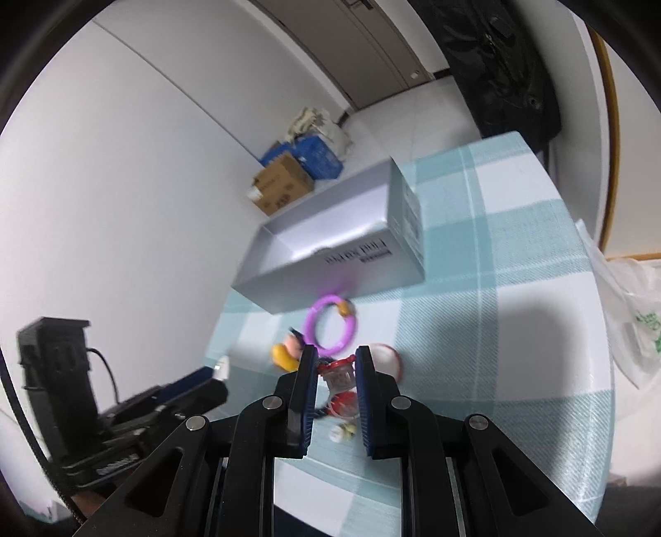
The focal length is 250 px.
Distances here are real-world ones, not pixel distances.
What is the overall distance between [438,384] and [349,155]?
5.443ft

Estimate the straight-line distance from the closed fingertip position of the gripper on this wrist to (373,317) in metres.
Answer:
0.077

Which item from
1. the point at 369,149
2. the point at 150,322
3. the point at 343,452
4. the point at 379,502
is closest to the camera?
the point at 379,502

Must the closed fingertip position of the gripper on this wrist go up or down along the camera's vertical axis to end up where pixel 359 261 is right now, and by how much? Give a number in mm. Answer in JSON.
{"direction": "up", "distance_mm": 55}

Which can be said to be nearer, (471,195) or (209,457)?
(209,457)

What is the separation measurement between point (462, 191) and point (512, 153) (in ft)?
0.263

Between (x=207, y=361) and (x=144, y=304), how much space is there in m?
0.737

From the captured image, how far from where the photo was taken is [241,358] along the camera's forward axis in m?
0.280

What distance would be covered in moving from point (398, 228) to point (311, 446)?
169 mm

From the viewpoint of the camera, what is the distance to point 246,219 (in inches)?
47.53

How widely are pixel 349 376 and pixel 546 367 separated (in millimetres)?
111

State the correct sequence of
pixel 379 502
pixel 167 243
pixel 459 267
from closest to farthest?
pixel 379 502, pixel 459 267, pixel 167 243

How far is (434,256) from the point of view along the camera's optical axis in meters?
0.194

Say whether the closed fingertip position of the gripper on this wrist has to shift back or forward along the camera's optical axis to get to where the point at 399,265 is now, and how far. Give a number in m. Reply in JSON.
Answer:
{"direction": "forward", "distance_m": 0.046}

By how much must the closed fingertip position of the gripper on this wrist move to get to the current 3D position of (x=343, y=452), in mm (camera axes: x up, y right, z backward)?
(-76, 3, -18)

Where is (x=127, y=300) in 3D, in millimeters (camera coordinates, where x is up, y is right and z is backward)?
(-50, -806, -735)

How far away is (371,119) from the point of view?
5.671ft

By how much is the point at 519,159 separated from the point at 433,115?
4.772 feet

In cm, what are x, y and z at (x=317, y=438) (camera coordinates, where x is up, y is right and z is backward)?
(-11.2, -1.5, -16.5)

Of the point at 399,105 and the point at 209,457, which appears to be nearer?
the point at 209,457

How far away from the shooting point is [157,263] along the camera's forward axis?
2.780ft

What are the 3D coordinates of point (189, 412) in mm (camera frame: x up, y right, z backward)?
(-78, -92, -125)

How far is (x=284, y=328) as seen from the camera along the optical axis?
0.858 ft

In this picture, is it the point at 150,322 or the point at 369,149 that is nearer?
the point at 150,322

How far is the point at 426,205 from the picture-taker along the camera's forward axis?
23.3cm

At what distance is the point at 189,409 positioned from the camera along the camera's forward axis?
0.126 meters

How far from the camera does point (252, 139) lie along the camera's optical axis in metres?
1.255
